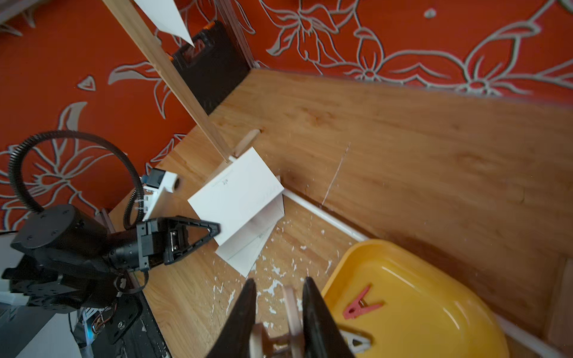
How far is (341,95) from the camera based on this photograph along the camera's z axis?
55.7 centimetres

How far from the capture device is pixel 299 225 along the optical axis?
0.394 meters

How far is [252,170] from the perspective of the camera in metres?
0.364

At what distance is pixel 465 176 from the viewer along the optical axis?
1.117 ft

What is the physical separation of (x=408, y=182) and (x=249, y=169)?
293 millimetres

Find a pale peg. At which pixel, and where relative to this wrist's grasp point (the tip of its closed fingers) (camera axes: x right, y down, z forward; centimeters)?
(292,307), offset (0.4, 0.2, -1.0)

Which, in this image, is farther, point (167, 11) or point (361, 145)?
point (361, 145)

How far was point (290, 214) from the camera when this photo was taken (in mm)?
414

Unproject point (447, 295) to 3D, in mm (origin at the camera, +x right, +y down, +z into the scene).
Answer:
(207, 140, 248)

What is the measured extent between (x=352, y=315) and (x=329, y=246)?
0.100m

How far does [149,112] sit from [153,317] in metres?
0.560

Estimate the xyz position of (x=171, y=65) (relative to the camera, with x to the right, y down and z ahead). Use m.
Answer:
(-0.187, -0.175, 0.345)

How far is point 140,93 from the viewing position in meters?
0.628

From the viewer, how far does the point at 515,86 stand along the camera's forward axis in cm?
39.7

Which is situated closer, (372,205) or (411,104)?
(372,205)

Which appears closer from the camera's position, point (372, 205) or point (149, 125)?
point (372, 205)

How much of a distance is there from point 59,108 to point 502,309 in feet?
3.069

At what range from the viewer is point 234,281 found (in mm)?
377
